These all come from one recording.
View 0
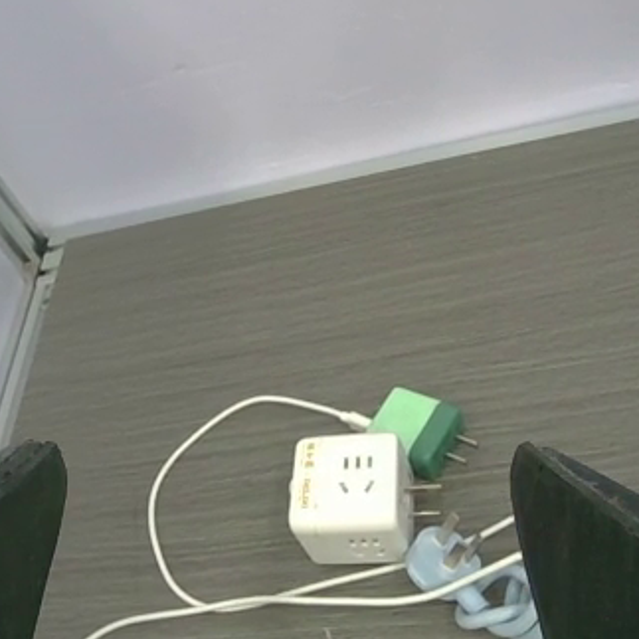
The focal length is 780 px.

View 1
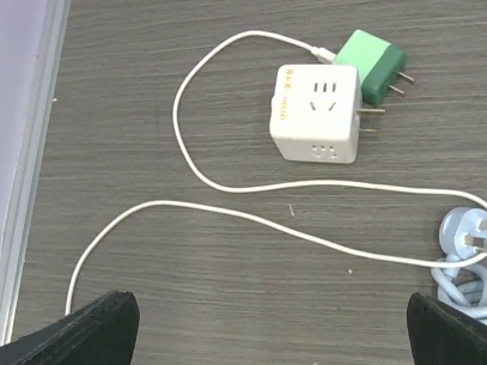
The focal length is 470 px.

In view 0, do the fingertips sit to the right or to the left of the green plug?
left

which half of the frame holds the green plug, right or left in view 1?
right

